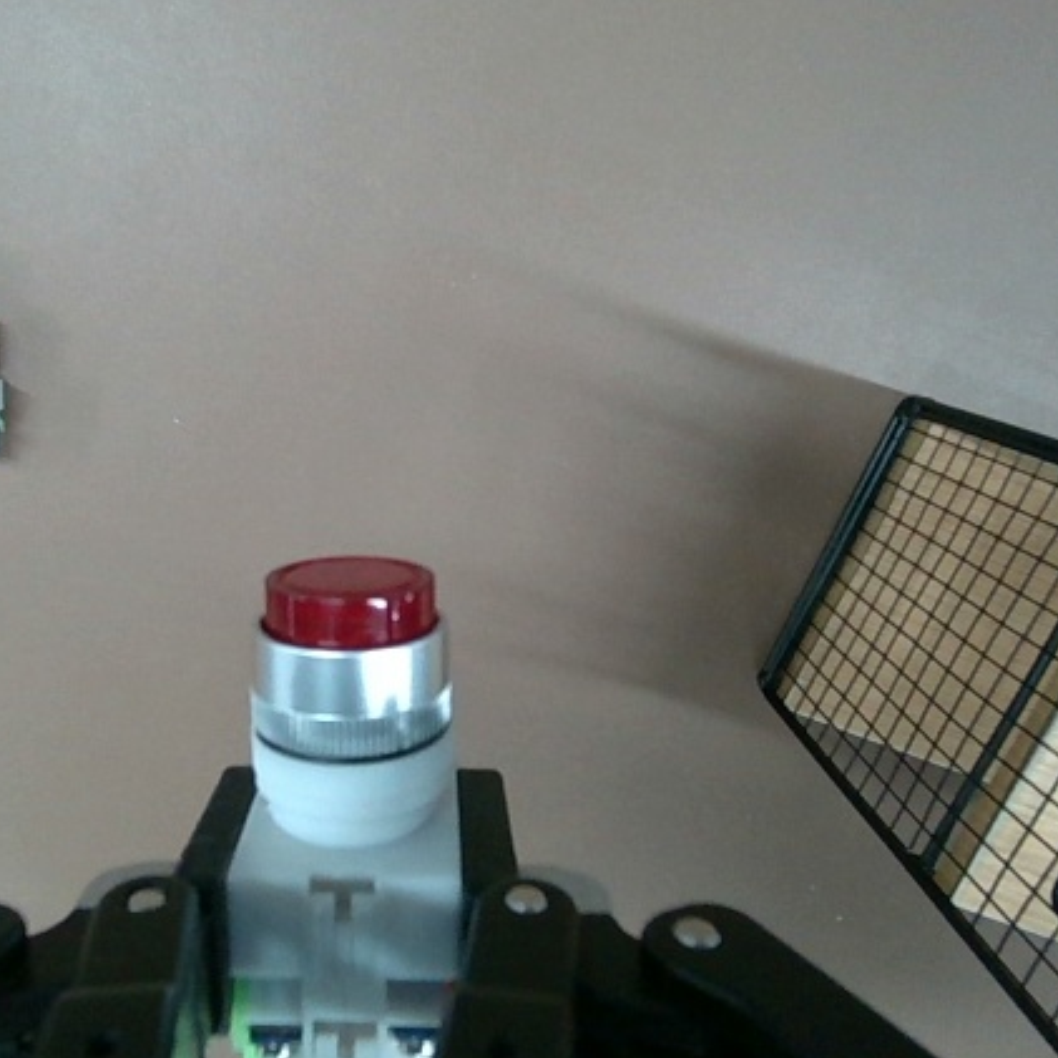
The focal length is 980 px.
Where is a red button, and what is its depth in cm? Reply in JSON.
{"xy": [348, 604], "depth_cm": 12.7}
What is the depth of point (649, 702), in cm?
48.6
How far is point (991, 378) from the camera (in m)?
0.446
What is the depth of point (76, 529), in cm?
45.9
